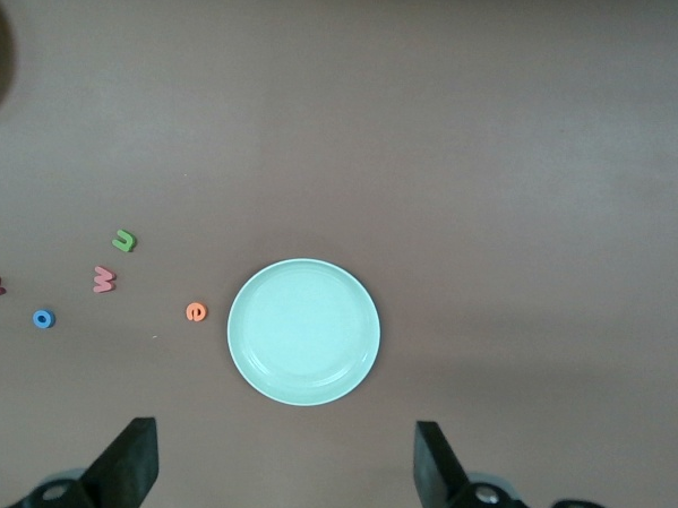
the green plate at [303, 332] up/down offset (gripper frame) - down 7 cm
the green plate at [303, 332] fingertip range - 43 cm
